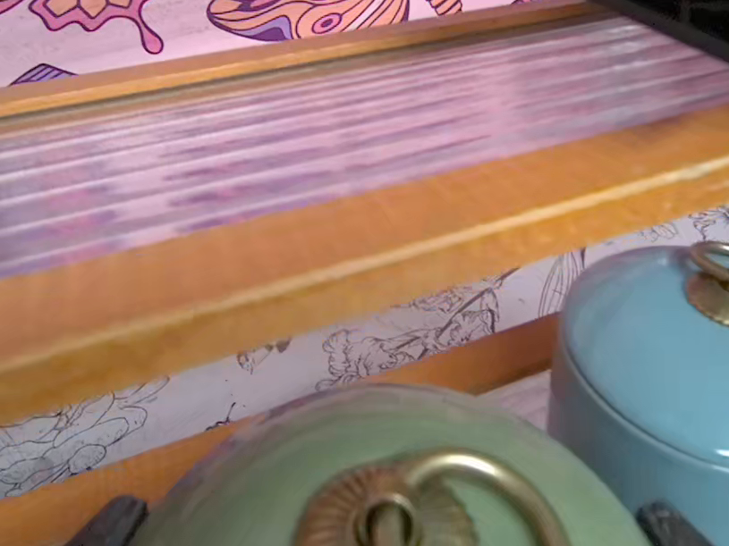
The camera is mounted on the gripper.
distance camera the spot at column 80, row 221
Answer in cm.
The spot at column 80, row 221 lies at roughly 10.4 cm from the camera.
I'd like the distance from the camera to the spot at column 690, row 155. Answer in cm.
The depth of the spot at column 690, row 155 is 9.9 cm.
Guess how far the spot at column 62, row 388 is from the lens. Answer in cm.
From the viewpoint of this photo, the spot at column 62, row 388 is 7.7 cm away.
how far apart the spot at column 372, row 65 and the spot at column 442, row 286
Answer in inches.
Measured point to point, the spot at column 372, row 65 and the spot at column 442, row 286 are 3.2 in apart.
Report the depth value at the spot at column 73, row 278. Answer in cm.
The distance from the camera to the spot at column 73, row 278 is 8.5 cm.
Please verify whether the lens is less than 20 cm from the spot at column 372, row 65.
yep
